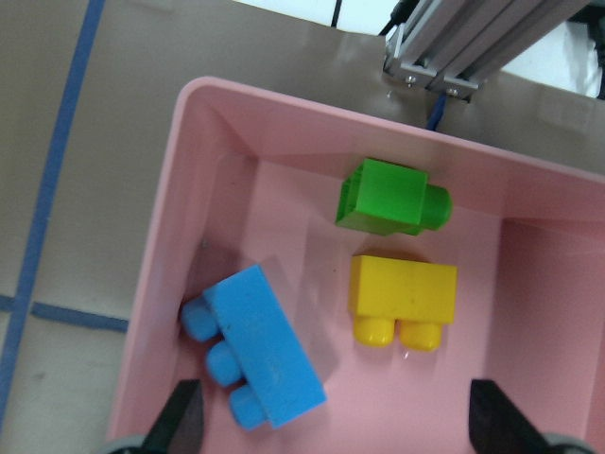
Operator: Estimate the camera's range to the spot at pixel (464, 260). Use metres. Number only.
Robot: 0.32
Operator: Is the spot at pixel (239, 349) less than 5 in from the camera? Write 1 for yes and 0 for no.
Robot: 0
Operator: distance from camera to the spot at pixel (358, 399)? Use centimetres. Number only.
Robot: 30
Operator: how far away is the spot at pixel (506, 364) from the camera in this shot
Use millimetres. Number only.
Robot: 318
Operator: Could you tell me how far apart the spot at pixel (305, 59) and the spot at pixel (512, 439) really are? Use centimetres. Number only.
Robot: 27
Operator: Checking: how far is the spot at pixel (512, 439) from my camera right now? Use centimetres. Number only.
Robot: 11
